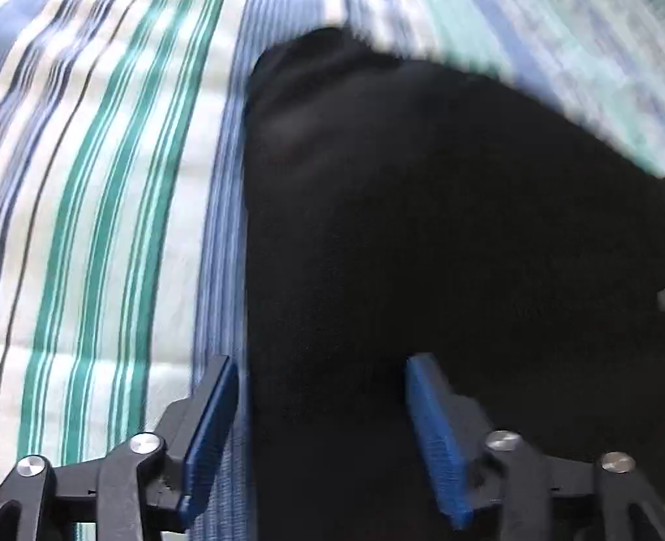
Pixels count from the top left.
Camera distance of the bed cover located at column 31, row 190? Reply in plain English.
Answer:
The bed cover located at column 31, row 190 lies at roughly 14.8 cm from the camera.
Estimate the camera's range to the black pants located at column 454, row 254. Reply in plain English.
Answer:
The photo places the black pants located at column 454, row 254 at a depth of 13.9 cm.
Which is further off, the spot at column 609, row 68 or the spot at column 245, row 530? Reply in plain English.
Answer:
Between the spot at column 609, row 68 and the spot at column 245, row 530, the greater distance from the camera belongs to the spot at column 609, row 68.
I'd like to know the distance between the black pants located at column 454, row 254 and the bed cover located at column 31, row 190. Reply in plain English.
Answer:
The actual distance between the black pants located at column 454, row 254 and the bed cover located at column 31, row 190 is close to 18.8 cm.
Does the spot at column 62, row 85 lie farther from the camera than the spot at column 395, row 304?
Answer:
Yes
